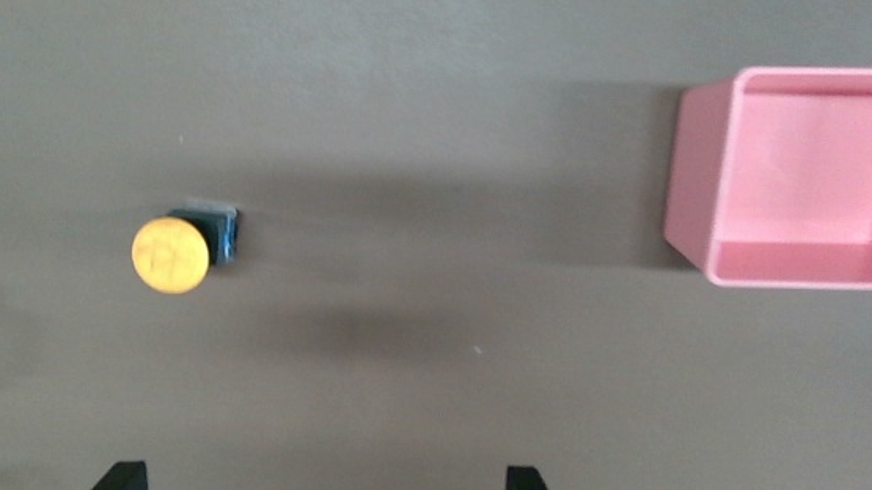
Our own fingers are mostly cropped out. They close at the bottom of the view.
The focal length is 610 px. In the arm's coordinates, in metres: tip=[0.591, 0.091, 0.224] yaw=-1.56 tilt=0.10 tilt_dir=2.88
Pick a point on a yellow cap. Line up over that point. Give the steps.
Yellow cap: at (168, 248)
Spot straight below the gripper: (361, 278)
Offset right in the picture ~ -0.093 m
Offset up in the picture ~ 0.036 m
Picture right, in the arm's axes = (cos(yaw), sin(yaw)) = (cos(-1.56), sin(-1.56)) = (0.011, -1.000)
Picture up, in the arm's axes = (-sin(yaw), cos(yaw)) = (1.000, 0.011)
Move = offset right * picture right + offset up * picture up = -0.093 * (0.011, -1.000) + 0.036 * (1.000, 0.011) = (0.035, 0.093) m
Goal = tip + move = (0.591, 0.091) + (0.035, 0.093) = (0.626, 0.184) m
Distance to move = sqrt(0.035**2 + 0.093**2) = 0.099 m
Lined up before moving (within 0.02 m)? 0.099 >= 0.02, so no
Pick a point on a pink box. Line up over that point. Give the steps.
Pink box: at (769, 209)
Spot straight below the gripper: (361, 278)
Offset right in the picture ~ 0.251 m
Offset up in the picture ~ 0.043 m
Picture right, in the arm's axes = (cos(yaw), sin(yaw)) = (cos(-1.56), sin(-1.56)) = (0.011, -1.000)
Picture up, in the arm's axes = (-sin(yaw), cos(yaw)) = (1.000, 0.011)
Move = offset right * picture right + offset up * picture up = 0.251 * (0.011, -1.000) + 0.043 * (1.000, 0.011) = (0.046, -0.251) m
Goal = tip + move = (0.591, 0.091) + (0.046, -0.251) = (0.637, -0.160) m
Distance to move = sqrt(0.046**2 + (-0.251)**2) = 0.255 m
Lined up before moving (within 0.02 m)? 0.255 >= 0.02, so no
